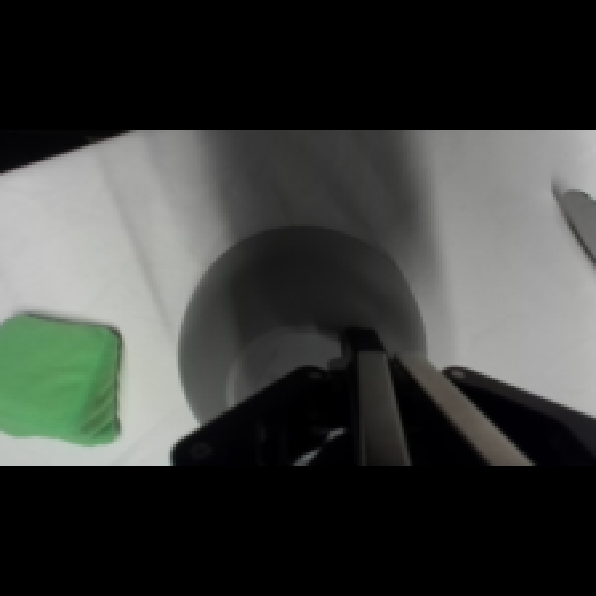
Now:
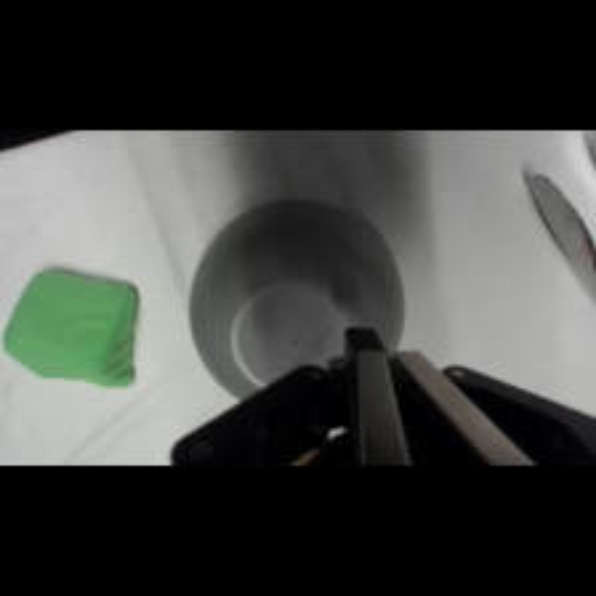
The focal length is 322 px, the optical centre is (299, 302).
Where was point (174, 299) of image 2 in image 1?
[162, 342]
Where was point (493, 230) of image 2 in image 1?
[520, 251]
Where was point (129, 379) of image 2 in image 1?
[113, 433]
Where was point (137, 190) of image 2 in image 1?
[117, 223]
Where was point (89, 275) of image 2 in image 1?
[65, 319]
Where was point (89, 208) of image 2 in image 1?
[63, 245]
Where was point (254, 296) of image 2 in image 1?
[252, 343]
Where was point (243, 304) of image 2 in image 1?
[240, 352]
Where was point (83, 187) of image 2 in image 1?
[57, 222]
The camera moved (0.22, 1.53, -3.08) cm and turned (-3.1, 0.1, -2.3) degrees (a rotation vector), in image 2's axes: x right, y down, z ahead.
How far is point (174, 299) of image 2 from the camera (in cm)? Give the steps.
Match in image 1: (162, 342)
Lens distortion: small
With the camera's turn undone = (162, 342) rotated by (3.1, -0.1, 2.3) degrees = (161, 319)
Parallax in y = 319 - 299 = 20 px
Pixels from centre = 319 - 302 = 17 px
Depth = (focal length * move down - pixels from centre * move ahead) / parallax = (322 * 1.53 - 17 * (-3.08)) / 20 = (492.66 - (-52.36)) / 20 = 545.02 / 20 = 27.3 cm
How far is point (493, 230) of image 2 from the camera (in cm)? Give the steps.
Match in image 1: (520, 251)
Lens distortion: small
With the camera's turn undone = (520, 251) rotated by (3.1, -0.1, 2.3) degrees = (523, 242)
Parallax in x = 523 - 493 = 30 px
Pixels from centre = 523 - 299 = 224 px
Depth = (focal length * move right - pixels from centre * move ahead) / parallax = (322 * 0.22 - 224 * (-3.08)) / 30 = (70.84 - (-689.92)) / 30 = 760.76 / 30 = 25.4 cm
